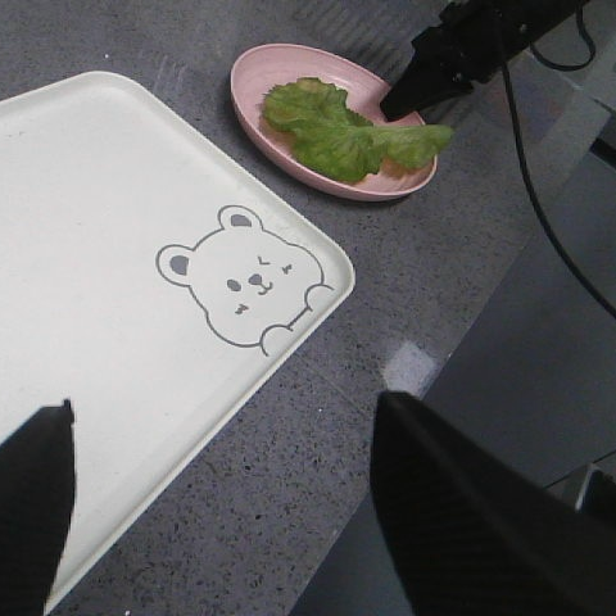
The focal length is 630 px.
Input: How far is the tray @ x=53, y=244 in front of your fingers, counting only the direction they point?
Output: ~27.7 centimetres
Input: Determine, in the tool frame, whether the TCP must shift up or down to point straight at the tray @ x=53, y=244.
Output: down
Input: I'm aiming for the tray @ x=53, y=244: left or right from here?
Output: left
